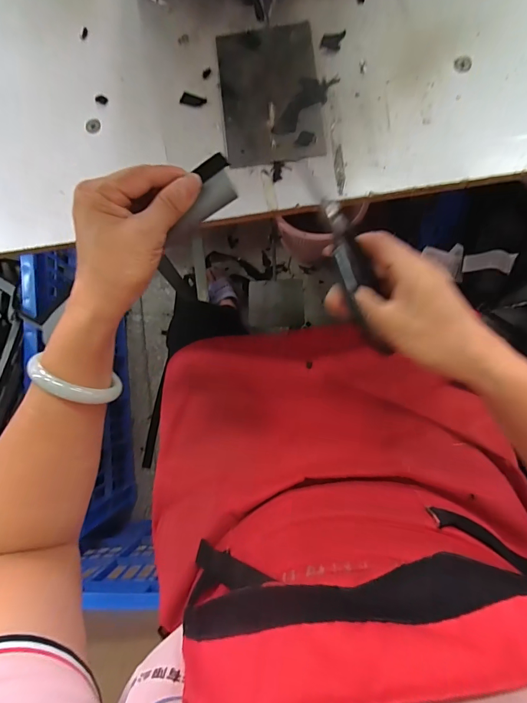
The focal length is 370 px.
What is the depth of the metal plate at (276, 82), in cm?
35.3
